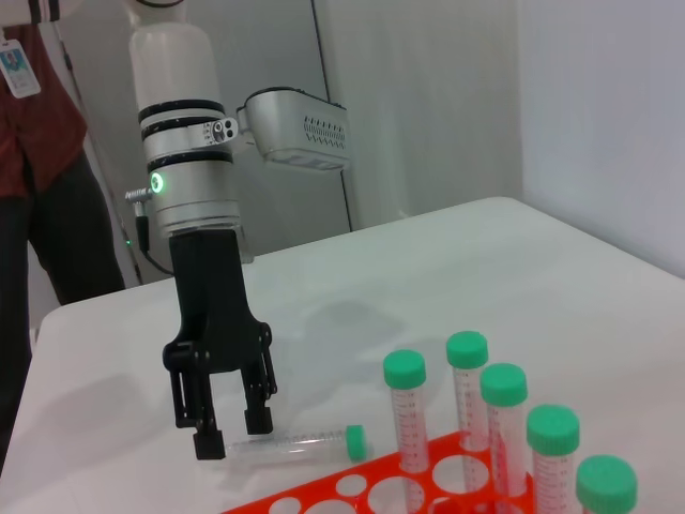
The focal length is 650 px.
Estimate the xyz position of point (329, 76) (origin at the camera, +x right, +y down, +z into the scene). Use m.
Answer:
(-0.057, -0.498, 1.773)

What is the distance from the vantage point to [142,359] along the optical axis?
61.5cm

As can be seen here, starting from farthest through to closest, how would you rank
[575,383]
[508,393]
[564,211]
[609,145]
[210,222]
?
[564,211]
[609,145]
[575,383]
[210,222]
[508,393]

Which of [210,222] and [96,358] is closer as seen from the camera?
[210,222]

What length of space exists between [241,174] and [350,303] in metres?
1.25

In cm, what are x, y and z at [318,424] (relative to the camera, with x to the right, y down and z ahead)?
(-2.4, 12.5, 49.0)

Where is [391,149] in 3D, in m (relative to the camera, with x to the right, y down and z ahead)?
(0.096, -0.256, 1.513)

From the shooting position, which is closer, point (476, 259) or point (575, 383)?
point (575, 383)

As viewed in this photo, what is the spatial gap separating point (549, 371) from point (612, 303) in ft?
0.40

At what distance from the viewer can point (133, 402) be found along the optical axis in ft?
1.81

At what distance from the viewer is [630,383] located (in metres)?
0.48

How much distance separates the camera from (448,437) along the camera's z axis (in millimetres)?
366

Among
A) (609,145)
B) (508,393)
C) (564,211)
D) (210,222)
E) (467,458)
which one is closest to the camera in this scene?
(508,393)

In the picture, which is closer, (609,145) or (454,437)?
(454,437)

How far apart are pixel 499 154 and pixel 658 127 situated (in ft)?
1.61

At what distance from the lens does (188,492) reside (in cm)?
44.4

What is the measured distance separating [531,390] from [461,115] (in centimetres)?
75.9

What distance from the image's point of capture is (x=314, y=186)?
189.7 centimetres

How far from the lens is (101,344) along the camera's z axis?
65.3cm

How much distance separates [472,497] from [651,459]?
0.504 feet

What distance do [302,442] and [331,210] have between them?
4.929ft

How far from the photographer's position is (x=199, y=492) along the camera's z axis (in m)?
0.44

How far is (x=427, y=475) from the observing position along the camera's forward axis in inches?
13.56
